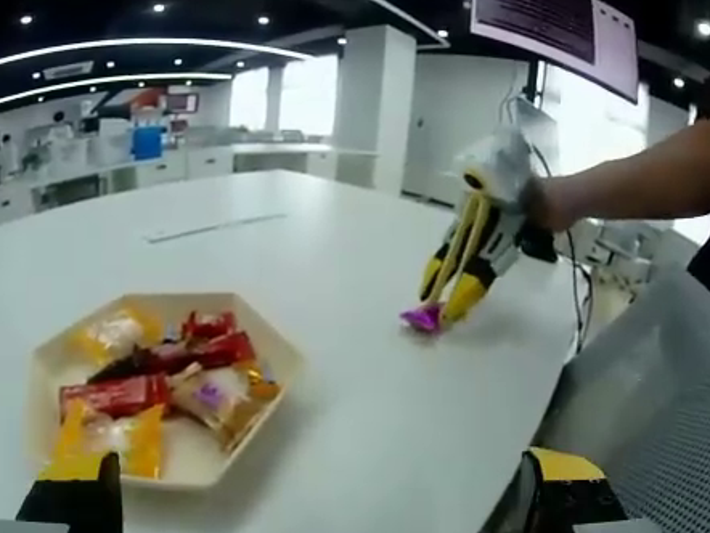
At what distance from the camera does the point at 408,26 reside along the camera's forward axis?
3.72 meters

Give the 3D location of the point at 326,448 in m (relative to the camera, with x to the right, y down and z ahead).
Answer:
(-0.016, 0.114, 0.192)

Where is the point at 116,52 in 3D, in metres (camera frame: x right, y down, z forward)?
(-3.781, -3.834, 3.794)

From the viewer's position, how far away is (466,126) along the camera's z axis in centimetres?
442.2

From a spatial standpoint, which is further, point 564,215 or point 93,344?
point 564,215

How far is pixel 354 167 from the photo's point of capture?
408.8cm

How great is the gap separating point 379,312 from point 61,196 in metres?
3.28

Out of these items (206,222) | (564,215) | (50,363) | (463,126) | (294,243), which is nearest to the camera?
(50,363)

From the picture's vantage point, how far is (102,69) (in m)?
4.17

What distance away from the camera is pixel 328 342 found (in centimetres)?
30.2

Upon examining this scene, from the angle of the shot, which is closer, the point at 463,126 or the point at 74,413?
the point at 74,413

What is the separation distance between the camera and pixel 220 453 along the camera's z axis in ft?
0.55

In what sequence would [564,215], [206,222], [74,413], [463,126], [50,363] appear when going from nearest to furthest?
[74,413] < [50,363] < [564,215] < [206,222] < [463,126]

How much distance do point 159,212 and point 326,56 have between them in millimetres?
5366

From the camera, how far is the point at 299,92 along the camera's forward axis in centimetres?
529.7

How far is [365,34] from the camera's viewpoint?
3836 mm

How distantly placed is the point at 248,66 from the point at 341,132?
3.02 metres

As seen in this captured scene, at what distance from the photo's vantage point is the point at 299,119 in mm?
5356

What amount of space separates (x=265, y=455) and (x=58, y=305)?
1.057ft

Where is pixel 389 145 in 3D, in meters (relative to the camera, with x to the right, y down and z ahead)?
(0.479, -1.615, 4.309)

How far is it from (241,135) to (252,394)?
15.791ft

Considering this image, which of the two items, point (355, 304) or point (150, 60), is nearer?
point (355, 304)

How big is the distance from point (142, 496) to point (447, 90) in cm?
538.8
